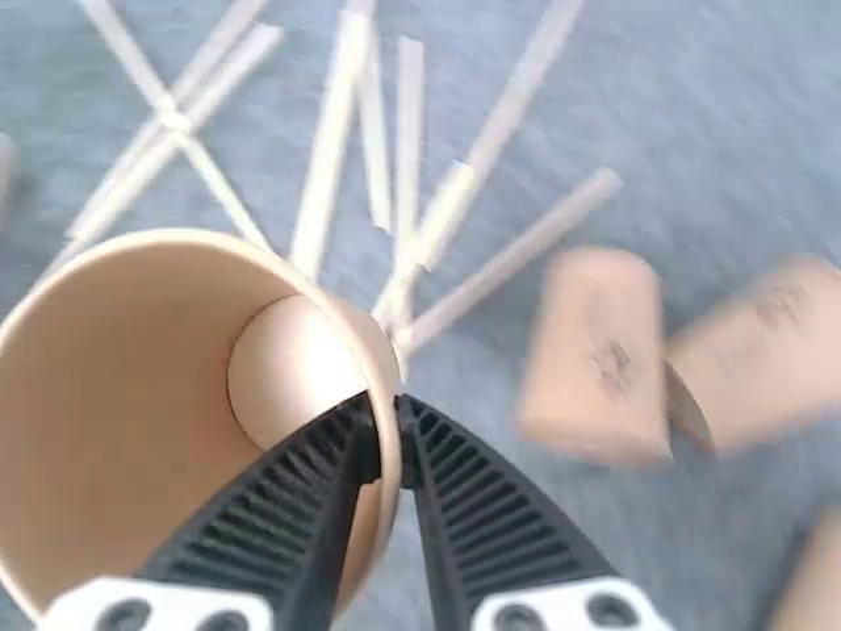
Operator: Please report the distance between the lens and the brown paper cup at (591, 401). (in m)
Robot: Roughly 0.266m from the viewpoint.
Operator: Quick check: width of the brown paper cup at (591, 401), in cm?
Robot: It's about 6.4cm across.
